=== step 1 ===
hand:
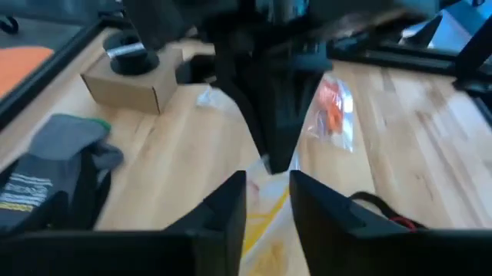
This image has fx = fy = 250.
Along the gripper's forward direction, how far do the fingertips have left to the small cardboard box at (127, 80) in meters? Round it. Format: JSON {"answer_m": 0.25}
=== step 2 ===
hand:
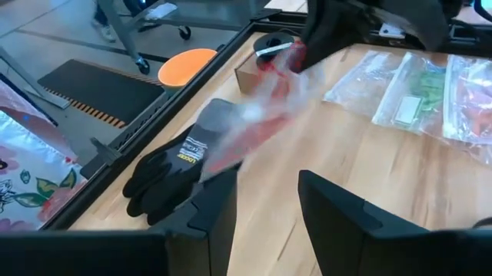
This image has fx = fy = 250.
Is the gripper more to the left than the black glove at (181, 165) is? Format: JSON {"answer": false}
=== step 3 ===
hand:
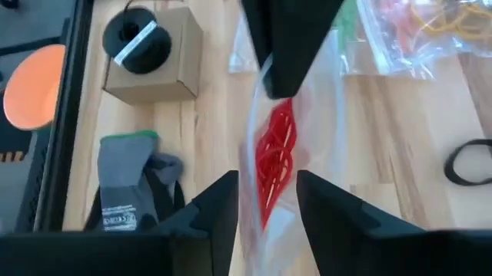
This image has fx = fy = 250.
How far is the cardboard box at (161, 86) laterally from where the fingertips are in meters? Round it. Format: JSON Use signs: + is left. {"left_m": 0.11}
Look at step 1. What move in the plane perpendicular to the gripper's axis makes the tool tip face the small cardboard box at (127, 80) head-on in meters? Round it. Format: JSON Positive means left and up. {"left_m": 0.17, "up_m": 0.02}
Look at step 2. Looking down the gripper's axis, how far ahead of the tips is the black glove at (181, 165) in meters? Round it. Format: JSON {"answer_m": 0.23}
